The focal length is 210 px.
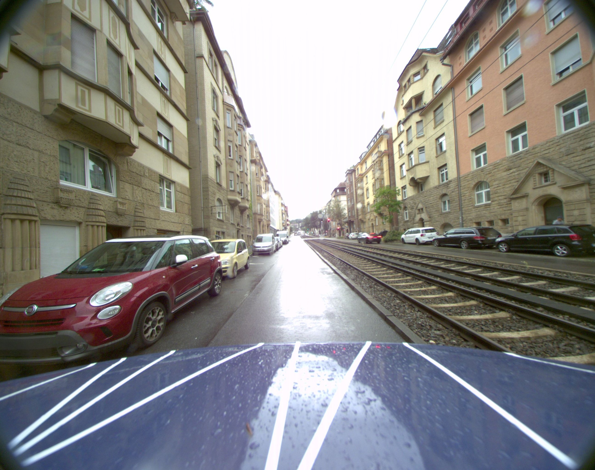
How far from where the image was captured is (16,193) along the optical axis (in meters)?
5.04

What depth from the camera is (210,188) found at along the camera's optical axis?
16.8 m

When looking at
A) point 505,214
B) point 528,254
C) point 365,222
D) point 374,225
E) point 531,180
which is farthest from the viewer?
point 365,222

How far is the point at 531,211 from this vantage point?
14377 millimetres

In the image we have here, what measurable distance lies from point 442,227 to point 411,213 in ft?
21.1

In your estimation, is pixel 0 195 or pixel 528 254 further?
pixel 528 254

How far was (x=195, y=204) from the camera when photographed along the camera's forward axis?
16342 millimetres

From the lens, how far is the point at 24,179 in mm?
5284

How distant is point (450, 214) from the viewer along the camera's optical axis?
22076 millimetres

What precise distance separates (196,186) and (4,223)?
12.2 meters

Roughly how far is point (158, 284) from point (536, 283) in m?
9.54

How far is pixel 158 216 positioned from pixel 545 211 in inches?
942

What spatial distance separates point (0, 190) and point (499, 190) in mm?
25925

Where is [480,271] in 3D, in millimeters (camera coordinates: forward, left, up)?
(7863, -6857, -1296)

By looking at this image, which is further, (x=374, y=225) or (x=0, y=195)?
(x=374, y=225)

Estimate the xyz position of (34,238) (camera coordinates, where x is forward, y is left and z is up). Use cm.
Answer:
(536, 678, -3)

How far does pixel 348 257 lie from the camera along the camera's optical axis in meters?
15.1

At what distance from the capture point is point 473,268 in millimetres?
8183

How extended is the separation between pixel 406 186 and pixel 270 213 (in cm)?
2934

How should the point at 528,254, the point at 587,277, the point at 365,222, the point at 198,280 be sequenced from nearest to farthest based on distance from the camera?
the point at 198,280, the point at 587,277, the point at 528,254, the point at 365,222

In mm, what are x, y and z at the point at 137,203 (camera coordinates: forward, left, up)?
(9031, 6952, 1472)

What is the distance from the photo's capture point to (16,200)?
500 cm

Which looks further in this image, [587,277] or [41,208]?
[587,277]
